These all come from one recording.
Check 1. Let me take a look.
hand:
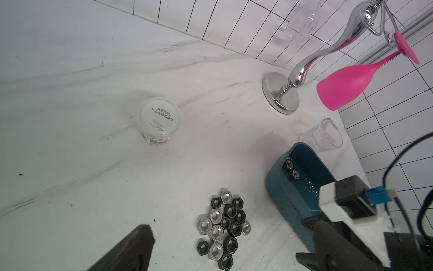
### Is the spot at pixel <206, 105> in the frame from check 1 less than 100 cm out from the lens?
Yes.

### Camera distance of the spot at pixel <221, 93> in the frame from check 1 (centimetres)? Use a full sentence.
Looking through the camera, the spot at pixel <221, 93> in the frame from check 1 is about 45.1 cm away.

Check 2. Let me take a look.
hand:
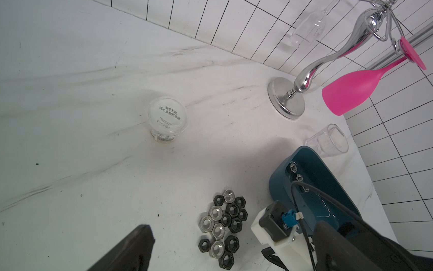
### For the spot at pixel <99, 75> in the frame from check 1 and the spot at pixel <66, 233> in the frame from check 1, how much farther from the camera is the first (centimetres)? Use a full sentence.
Subtracting the depth of the spot at pixel <66, 233> in the frame from check 1 from that of the spot at pixel <99, 75> in the frame from check 1 gives 9.8 cm.

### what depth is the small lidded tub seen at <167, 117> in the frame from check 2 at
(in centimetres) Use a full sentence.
The small lidded tub seen at <167, 117> in the frame from check 2 has a depth from the camera of 29.9 cm.

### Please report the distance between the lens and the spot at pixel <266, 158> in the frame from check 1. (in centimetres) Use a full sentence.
Measured from the camera, the spot at pixel <266, 158> in the frame from check 1 is 43.1 cm away.

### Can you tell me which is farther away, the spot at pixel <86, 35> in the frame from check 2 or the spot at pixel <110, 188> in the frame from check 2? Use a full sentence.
Of the spot at pixel <86, 35> in the frame from check 2 and the spot at pixel <110, 188> in the frame from check 2, the one farther from the camera is the spot at pixel <86, 35> in the frame from check 2.

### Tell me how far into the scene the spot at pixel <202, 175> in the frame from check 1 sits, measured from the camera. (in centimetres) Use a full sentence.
The estimated depth of the spot at pixel <202, 175> in the frame from check 1 from the camera is 34.1 cm.

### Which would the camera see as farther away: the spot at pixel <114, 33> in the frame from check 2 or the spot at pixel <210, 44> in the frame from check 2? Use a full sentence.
For the spot at pixel <114, 33> in the frame from check 2 versus the spot at pixel <210, 44> in the frame from check 2, the deeper object is the spot at pixel <210, 44> in the frame from check 2.

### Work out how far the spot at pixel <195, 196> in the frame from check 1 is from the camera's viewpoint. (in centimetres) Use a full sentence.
The camera depth at the spot at pixel <195, 196> in the frame from check 1 is 32.1 cm.

